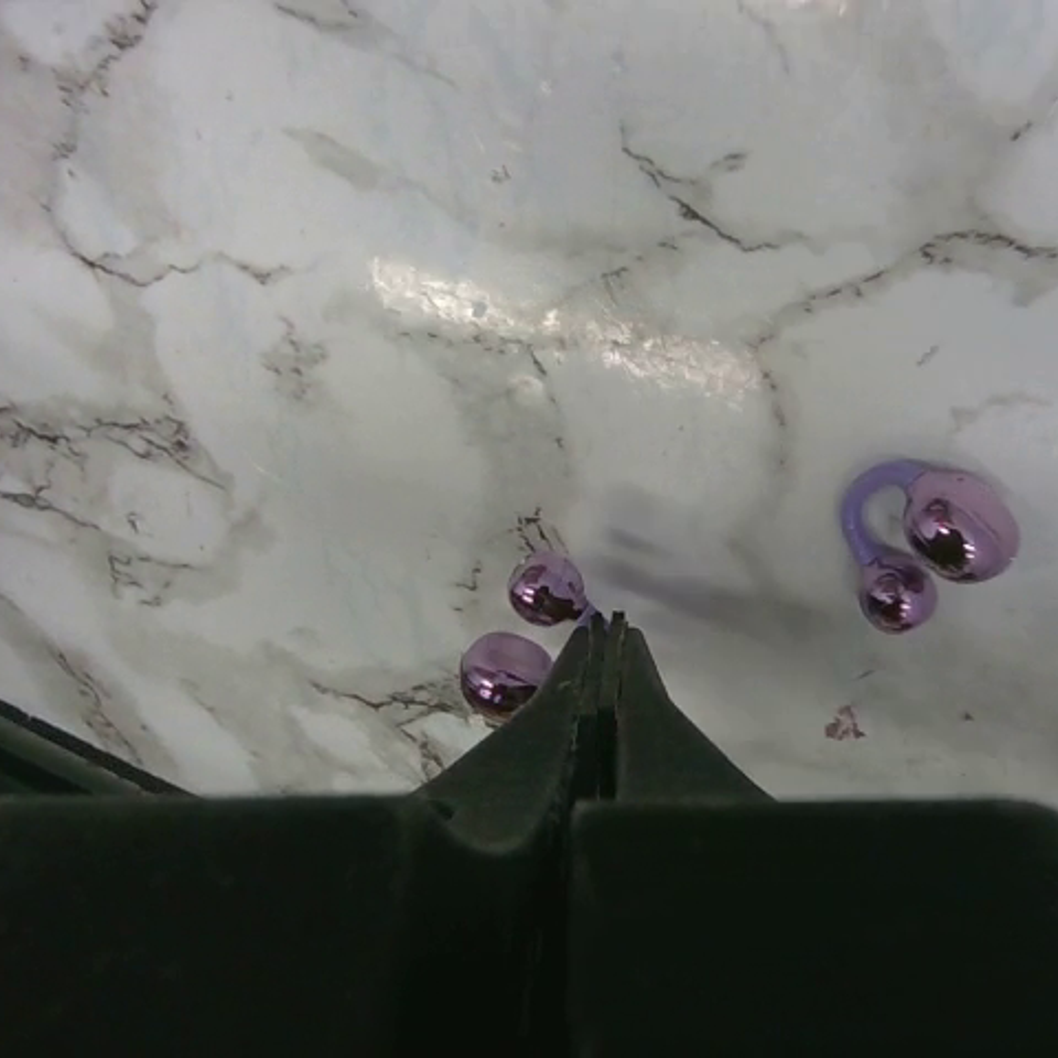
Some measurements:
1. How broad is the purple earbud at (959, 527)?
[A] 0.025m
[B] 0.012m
[A] 0.025m
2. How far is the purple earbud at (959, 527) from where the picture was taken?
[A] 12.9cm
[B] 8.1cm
[A] 12.9cm
